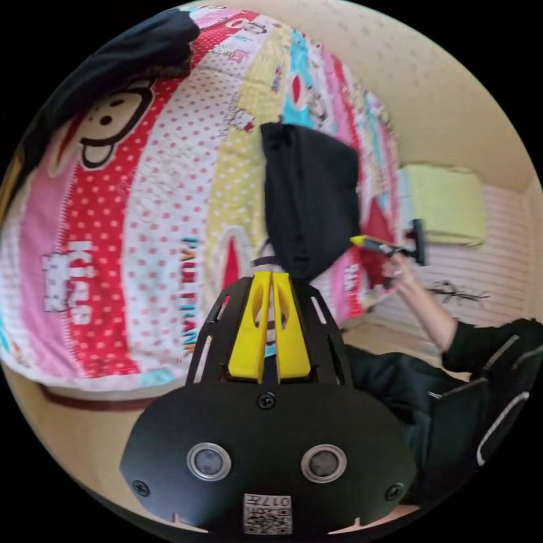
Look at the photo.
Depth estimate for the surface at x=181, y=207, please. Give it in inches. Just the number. 6.5
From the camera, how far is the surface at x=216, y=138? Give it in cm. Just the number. 16.7
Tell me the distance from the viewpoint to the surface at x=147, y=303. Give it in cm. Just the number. 15.4
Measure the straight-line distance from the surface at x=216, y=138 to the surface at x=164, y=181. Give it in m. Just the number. 0.098
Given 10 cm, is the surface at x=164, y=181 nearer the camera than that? no
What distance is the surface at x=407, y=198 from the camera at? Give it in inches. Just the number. 51.4
